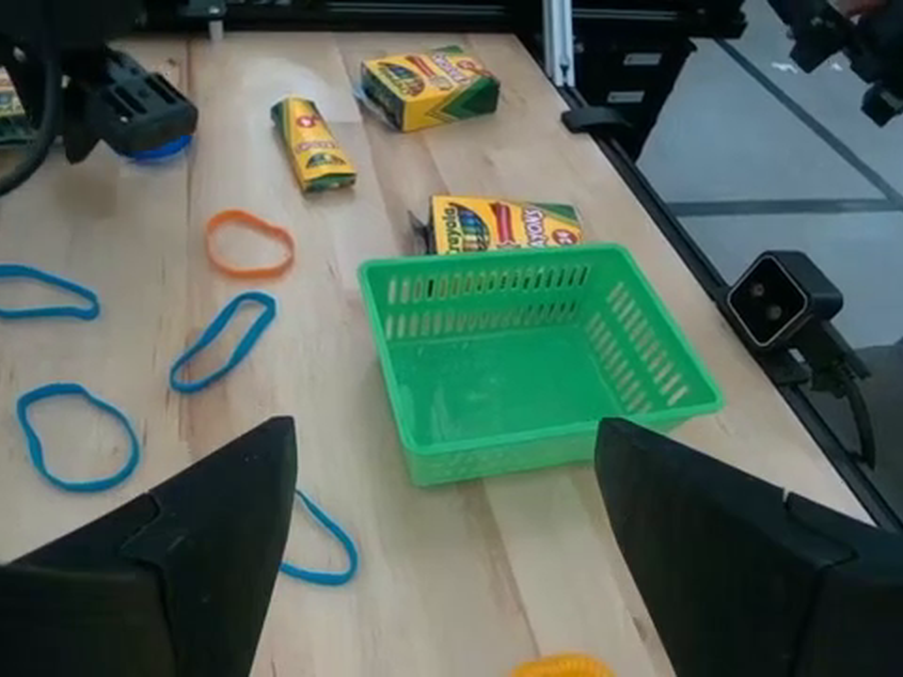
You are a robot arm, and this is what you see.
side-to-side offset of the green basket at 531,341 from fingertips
The left/right displacement of the green basket at 531,341 relative to the tool tip is 6.9 cm to the right.
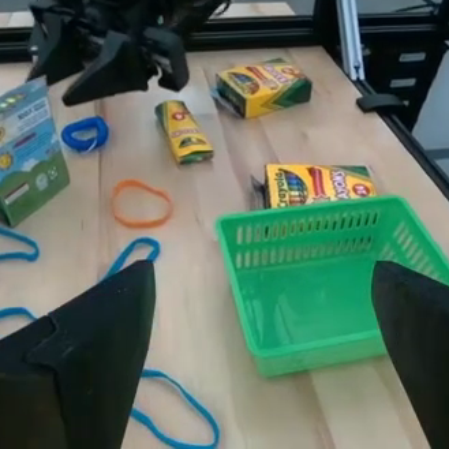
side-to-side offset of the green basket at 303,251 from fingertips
The left/right displacement of the green basket at 303,251 relative to the tool tip is 5.1 cm to the right.
